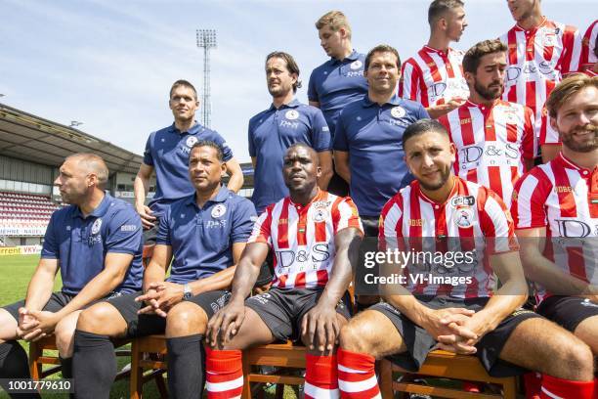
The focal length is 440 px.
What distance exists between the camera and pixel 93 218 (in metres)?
3.34

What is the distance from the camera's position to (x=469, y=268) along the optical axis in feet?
7.89

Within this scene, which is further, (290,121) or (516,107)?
(290,121)

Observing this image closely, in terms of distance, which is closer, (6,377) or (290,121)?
(6,377)

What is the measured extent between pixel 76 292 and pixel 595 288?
10.7 feet

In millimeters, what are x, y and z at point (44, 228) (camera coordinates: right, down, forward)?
(-19043, 2156, 33156)

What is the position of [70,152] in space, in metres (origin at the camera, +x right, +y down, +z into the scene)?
(-15.92, -3.31, 30.92)

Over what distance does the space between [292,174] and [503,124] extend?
59.1 inches

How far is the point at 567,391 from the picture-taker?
1864 millimetres

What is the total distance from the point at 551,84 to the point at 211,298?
3.08 metres

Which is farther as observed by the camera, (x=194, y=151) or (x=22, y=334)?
(x=194, y=151)

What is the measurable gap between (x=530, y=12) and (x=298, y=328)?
311 centimetres

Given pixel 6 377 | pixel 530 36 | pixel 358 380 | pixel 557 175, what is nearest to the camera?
pixel 358 380

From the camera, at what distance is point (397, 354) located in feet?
7.24

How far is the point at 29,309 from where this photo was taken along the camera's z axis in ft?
9.62

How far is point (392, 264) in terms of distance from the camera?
243 centimetres

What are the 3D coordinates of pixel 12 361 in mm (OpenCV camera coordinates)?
(-1884, 1063, 2912)

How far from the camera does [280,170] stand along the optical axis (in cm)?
376

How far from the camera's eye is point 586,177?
239cm

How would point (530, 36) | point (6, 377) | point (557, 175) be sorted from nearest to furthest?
point (557, 175)
point (6, 377)
point (530, 36)

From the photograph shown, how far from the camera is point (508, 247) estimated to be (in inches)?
90.2

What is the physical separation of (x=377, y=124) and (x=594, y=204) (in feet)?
5.12

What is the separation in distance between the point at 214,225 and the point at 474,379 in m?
1.93
